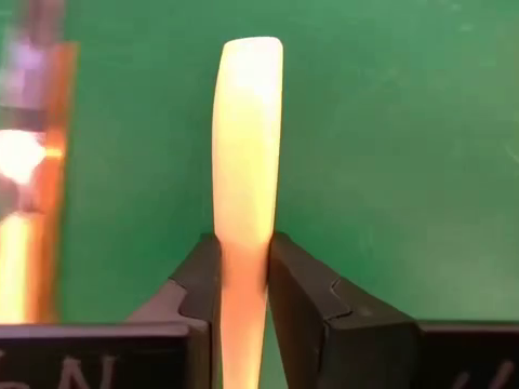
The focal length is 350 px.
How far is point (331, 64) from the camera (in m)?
0.125
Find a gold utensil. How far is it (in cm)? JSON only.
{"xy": [23, 185], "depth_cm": 13.1}
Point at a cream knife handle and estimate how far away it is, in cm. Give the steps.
Position in the image: (245, 141)
Endpoints: (213, 211), (274, 213)
Span in the image = sqrt((274 - 213)**2 + (213 - 211)**2) = 61 px
True span ~ 1.9 cm
Distance from the camera = focal length * true span / span in the image = 350 * 1.9 / 61 = 10.9 cm
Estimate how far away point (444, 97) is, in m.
0.122
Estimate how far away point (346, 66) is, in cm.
12.4
